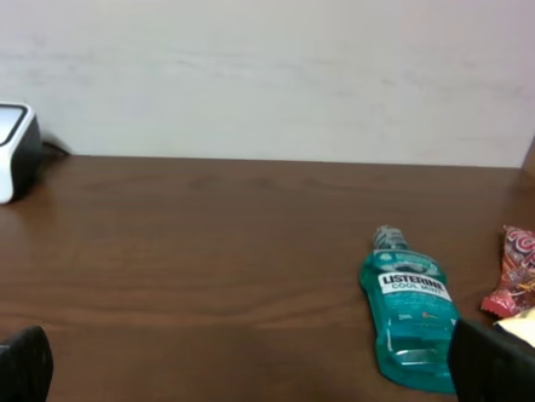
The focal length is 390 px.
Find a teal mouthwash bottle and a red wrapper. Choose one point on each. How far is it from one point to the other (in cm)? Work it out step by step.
Teal mouthwash bottle: pixel (403, 277), depth ~ 33.6 cm
Red wrapper: pixel (518, 292), depth ~ 34.6 cm
Gap across the image ~ 10.8 cm
Depth gap = 34.6 - 33.6 = 1.0 cm
Straight-line distance = sqrt(gap across the image**2 + depth gap**2) = sqrt(10.8**2 + 1.0**2) = 10.8 cm
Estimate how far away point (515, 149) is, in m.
0.658
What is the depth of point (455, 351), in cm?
9.3
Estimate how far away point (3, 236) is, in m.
0.410
